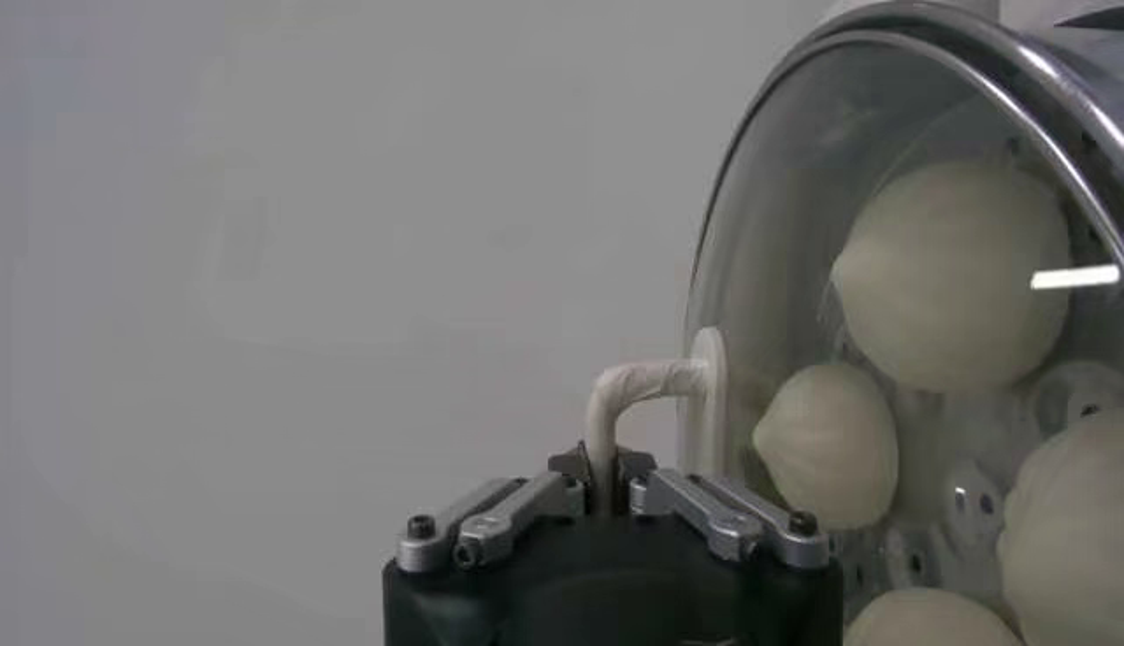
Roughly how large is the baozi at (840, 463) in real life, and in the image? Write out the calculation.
Real size: about 6.7 cm
Edge pixels: (794, 376), (871, 521)
Size in pixels = sqrt((871 - 794)^2 + (521 - 376)^2) = 164 px
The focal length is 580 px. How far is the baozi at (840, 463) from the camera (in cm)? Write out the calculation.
Distance from the camera = focal length * real size / size in pixels = 580 * 6.7 / 164 = 23.7 cm
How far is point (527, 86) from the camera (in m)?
0.540
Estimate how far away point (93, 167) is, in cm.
50.4
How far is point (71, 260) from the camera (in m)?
0.503
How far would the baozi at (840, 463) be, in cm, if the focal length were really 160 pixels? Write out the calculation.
Distance from the camera = focal length * real size / size in pixels = 160 * 6.7 / 164 = 6.5 cm
